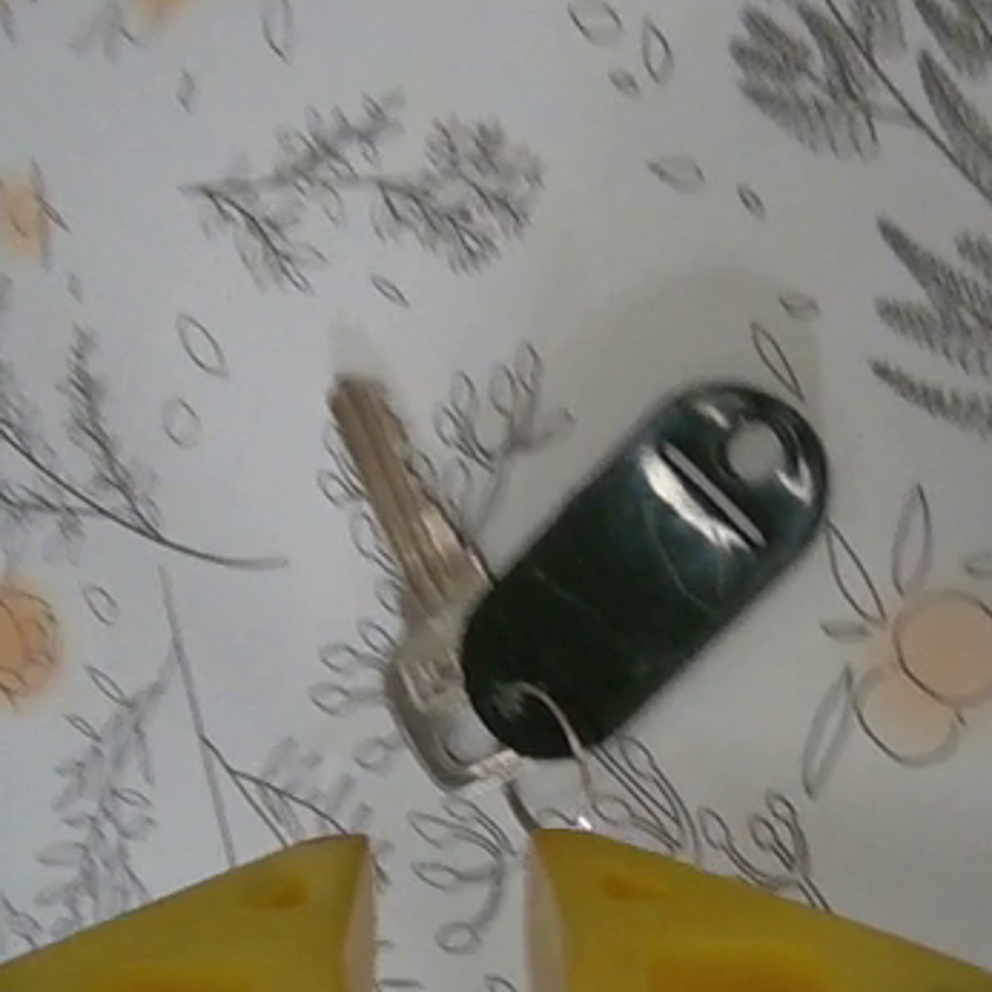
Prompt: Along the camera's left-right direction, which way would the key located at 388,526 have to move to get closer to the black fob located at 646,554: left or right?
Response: Right

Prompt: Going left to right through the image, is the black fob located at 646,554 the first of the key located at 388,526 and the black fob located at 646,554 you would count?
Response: No

